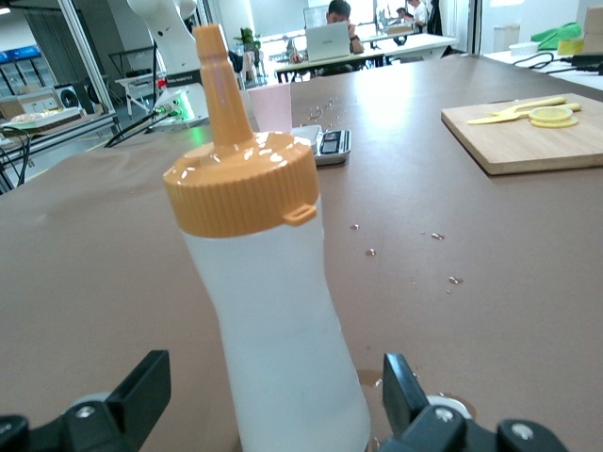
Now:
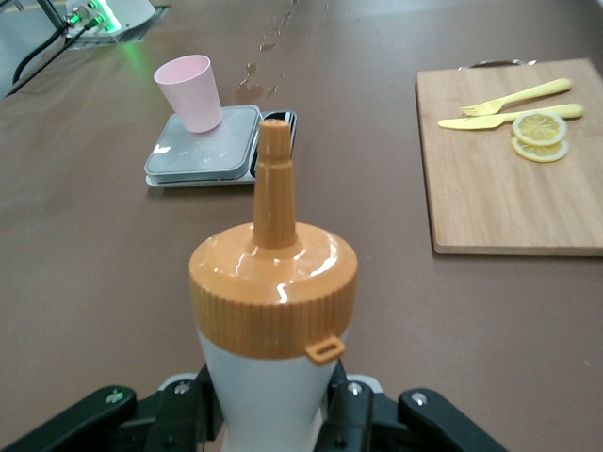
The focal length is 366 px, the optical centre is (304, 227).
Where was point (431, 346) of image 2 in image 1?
[508, 212]
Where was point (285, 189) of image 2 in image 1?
moved
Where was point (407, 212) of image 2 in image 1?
[457, 163]
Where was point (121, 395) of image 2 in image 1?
on the gripper
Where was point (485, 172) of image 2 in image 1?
[516, 135]
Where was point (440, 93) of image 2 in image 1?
[463, 114]
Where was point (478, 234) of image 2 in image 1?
[523, 156]
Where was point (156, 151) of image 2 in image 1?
hidden
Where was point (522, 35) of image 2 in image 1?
[516, 95]
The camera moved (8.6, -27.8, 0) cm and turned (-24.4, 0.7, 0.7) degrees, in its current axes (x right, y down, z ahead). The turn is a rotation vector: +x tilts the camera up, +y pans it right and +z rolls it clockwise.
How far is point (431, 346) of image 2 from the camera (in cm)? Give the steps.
Match in image 1: (508, 212)
Lens distortion: small
With the camera's turn undone = (508, 212) rotated by (24.4, -0.7, -0.7) degrees = (525, 40)
Parallax in y = 40 − 346 = -306 px
Pixels from centre = 40 − 227 = -187 px
Depth = (focal length × move down − pixels from centre × move ahead) ÷ parallax = (366 × (-27.8) − (-187) × 0) ÷ (-306) = (-10174.8 − 0) ÷ (-306) = -10174.8 ÷ (-306) = 33.3 cm
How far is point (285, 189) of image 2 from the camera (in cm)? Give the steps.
Match in image 1: it moved, so can't triangulate
Depth by eye ≈ 9.6 cm
